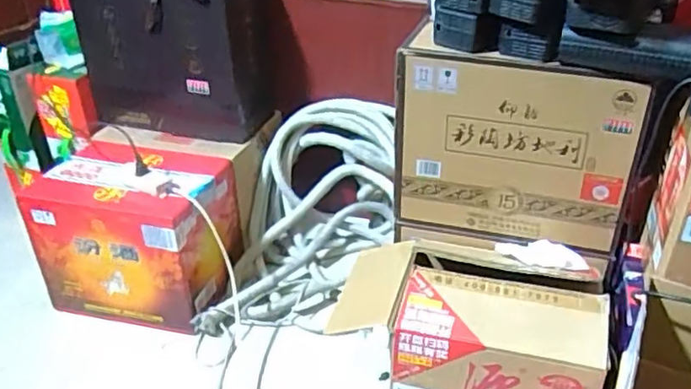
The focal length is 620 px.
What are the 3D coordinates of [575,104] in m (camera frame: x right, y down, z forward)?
(0.342, -0.134, 0.879)

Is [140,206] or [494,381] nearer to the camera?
[494,381]

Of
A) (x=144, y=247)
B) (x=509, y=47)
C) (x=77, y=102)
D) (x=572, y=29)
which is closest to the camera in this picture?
(x=572, y=29)

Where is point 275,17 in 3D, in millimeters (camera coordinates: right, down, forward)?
(-149, -396, 1413)

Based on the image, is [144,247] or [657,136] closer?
[657,136]

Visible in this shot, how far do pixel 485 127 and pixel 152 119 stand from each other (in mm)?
801

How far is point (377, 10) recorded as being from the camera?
1351 mm

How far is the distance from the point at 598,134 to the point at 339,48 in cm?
69.8

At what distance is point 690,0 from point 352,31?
0.74 metres

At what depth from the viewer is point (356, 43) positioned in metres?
1.40

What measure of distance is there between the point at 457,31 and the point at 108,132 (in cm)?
79.4

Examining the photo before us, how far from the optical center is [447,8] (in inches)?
36.14

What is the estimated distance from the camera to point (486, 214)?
3.369ft

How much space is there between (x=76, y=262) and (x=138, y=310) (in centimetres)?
15.0

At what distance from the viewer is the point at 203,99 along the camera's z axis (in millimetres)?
1385

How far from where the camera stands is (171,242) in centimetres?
117.1

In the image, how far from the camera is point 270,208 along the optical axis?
1.46m

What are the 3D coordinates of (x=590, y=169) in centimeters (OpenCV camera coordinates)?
(38.6, -4.0, 92.8)

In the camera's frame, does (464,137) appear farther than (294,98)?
No

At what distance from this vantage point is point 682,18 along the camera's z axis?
841 mm

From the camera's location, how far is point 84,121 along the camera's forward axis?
1412 millimetres

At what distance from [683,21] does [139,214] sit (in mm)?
970

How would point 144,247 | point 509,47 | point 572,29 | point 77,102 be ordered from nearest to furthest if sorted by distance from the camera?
point 572,29 < point 509,47 < point 144,247 < point 77,102
